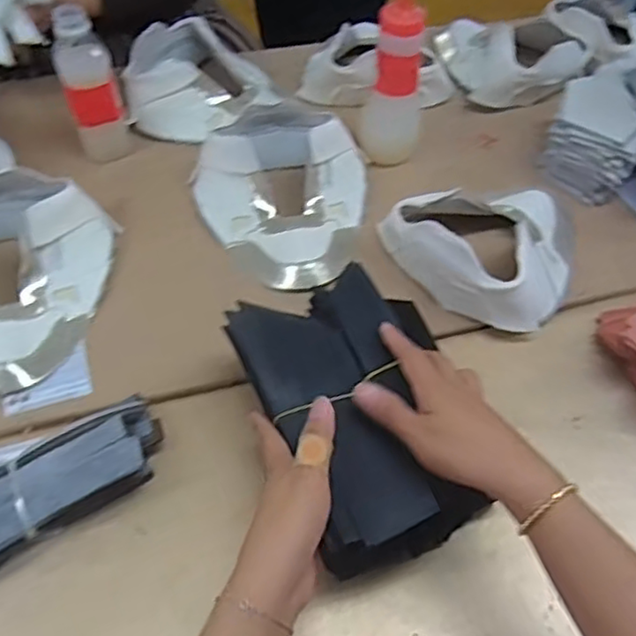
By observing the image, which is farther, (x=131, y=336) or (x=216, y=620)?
(x=131, y=336)

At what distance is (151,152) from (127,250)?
0.162 metres

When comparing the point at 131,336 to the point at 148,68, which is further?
the point at 148,68

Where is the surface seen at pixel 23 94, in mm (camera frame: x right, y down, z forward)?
(-372, -282, 849)

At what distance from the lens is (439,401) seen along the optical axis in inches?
17.69

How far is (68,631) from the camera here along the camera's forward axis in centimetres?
46.6

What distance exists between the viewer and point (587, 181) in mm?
723

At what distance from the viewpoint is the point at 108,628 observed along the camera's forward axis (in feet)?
1.537

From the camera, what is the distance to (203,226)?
0.701 metres

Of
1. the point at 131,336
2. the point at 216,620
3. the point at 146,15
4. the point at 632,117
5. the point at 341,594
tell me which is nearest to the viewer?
the point at 216,620

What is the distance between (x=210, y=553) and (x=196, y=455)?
0.080m

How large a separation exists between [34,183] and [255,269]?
0.744 ft

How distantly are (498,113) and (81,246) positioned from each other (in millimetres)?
528

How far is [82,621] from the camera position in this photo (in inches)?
18.47

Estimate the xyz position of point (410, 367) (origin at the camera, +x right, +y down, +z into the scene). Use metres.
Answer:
(0.066, 0.035, 0.478)

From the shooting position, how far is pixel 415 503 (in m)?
0.441

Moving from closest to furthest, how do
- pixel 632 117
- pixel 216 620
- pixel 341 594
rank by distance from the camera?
1. pixel 216 620
2. pixel 341 594
3. pixel 632 117

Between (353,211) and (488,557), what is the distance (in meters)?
0.374

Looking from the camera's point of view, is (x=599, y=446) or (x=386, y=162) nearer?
(x=599, y=446)

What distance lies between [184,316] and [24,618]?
27.8 centimetres

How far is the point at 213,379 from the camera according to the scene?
596 mm

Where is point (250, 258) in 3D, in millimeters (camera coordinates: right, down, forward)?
(-68, -59, 671)

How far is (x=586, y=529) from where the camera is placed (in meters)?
0.380
